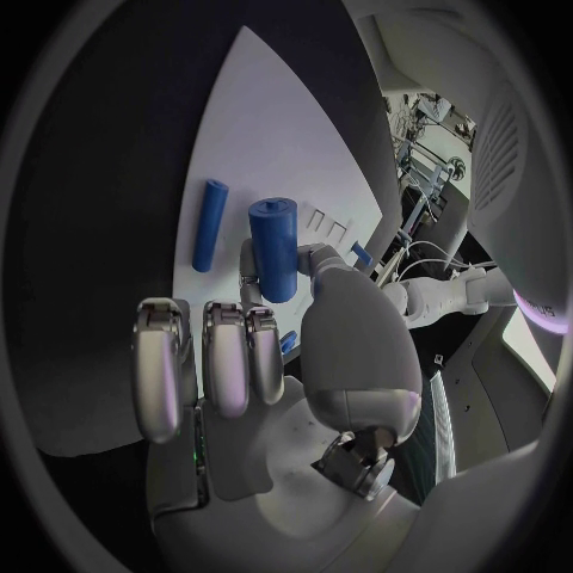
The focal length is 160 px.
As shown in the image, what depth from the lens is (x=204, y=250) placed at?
0.095 m

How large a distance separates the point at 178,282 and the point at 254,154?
9.4 centimetres

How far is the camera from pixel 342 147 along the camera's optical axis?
141mm

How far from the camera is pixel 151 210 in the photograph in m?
0.073

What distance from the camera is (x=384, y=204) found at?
1.047 ft

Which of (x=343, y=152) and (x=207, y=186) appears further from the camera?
(x=343, y=152)

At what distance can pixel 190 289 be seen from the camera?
4.78 inches

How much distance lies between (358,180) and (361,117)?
0.244ft

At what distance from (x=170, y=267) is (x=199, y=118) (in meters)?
0.083

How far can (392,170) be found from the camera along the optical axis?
0.249 meters

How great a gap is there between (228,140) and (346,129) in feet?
0.423

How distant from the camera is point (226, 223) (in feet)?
0.365

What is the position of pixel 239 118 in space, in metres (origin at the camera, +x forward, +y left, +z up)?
(0.074, 0.026, 0.080)

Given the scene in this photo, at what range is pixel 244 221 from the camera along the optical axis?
121 millimetres

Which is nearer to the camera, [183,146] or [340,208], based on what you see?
[183,146]

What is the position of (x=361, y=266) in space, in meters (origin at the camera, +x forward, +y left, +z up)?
(0.441, -0.232, 0.046)

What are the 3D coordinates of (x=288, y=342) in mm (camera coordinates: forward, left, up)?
(349, -12, -99)

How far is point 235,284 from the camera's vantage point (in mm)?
156

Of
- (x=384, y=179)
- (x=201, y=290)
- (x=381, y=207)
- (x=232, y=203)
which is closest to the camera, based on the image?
(x=232, y=203)

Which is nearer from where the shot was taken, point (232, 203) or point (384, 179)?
point (232, 203)

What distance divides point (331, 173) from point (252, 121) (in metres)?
0.103

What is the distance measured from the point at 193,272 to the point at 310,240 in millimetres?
124

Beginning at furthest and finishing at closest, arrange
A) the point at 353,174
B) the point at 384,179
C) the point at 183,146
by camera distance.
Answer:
the point at 384,179
the point at 353,174
the point at 183,146
